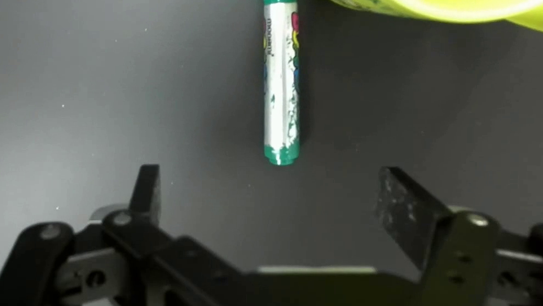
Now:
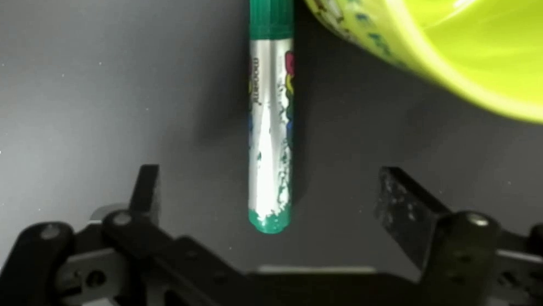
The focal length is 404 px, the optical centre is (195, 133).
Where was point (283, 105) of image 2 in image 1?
[291, 55]
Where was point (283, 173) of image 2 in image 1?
[292, 112]
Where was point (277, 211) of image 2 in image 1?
[287, 144]
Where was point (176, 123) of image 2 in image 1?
[205, 78]
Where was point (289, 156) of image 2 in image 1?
[296, 99]
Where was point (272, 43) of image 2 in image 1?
[281, 5]
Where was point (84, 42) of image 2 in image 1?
[133, 13]
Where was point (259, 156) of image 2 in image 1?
[272, 99]
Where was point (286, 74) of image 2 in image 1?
[293, 30]
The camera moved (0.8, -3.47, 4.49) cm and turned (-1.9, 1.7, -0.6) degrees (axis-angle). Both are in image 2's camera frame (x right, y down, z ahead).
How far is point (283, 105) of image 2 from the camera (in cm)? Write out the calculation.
In image 1: (291, 55)
Lens distortion: small
Without the rotation = (291, 55) rotated by (1.9, -1.7, 0.6) degrees = (280, 43)
Disparity in y = 43 - 105 = -62 px
Pixels from centre = 43 - 133 = -90 px
Depth = (focal length × move down - pixels from centre × move ahead) / disparity = (404 × (-3.47) - (-90) × 4.49) / (-62) = (-1401.88 - (-404.1)) / (-62) = -997.78 / (-62) = 16.1 cm
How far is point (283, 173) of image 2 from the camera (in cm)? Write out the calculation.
In image 1: (292, 112)
Lens distortion: small
Without the rotation = (292, 112) rotated by (1.9, -1.7, 0.6) degrees = (280, 100)
Disparity in y = 100 - 173 = -73 px
Pixels from centre = 100 - 133 = -33 px
Depth = (focal length × move down - pixels from centre × move ahead) / disparity = (404 × (-3.47) - (-33) × 4.49) / (-73) = (-1401.88 - (-148.17)) / (-73) = -1253.71 / (-73) = 17.2 cm
